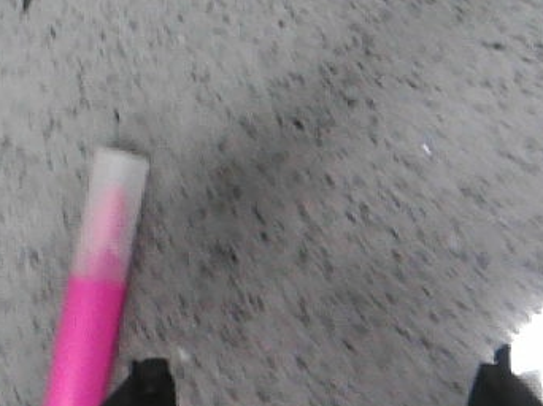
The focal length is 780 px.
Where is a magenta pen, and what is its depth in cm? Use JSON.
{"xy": [92, 319], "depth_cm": 21.4}
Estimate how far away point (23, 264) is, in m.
0.230
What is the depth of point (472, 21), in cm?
22.6
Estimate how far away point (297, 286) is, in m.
0.222
